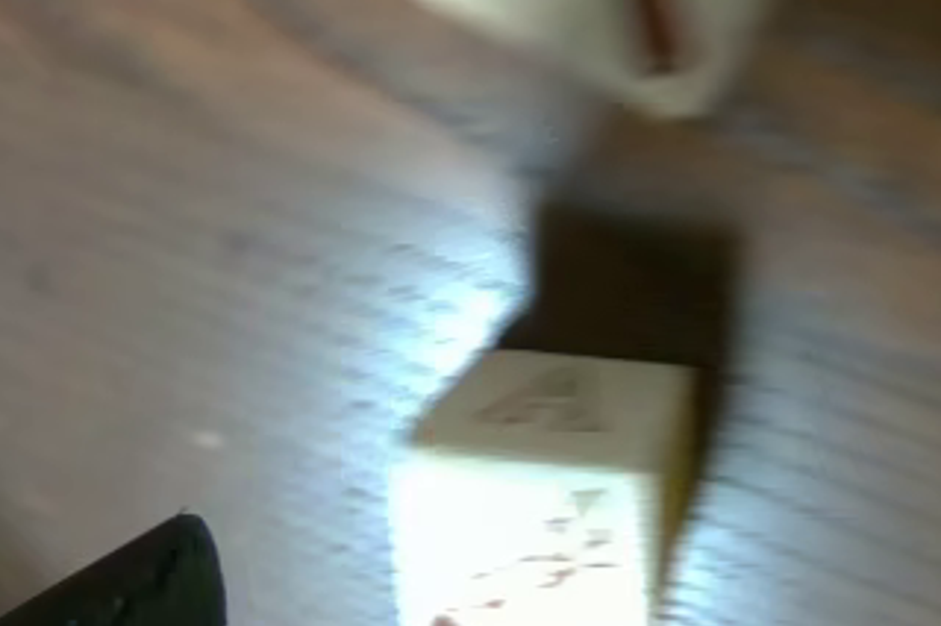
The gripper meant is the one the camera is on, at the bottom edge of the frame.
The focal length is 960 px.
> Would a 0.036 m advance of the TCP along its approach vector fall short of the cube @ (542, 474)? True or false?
false
